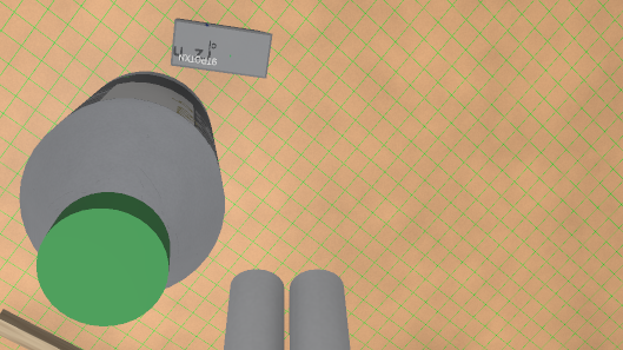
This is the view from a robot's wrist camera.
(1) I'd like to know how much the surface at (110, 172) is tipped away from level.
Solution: 60°
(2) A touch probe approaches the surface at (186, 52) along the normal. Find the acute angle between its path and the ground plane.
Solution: 90°
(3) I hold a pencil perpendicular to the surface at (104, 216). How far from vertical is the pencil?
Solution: 0°
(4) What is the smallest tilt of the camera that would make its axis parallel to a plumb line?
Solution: 19°
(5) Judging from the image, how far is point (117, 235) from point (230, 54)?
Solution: 0.11 m
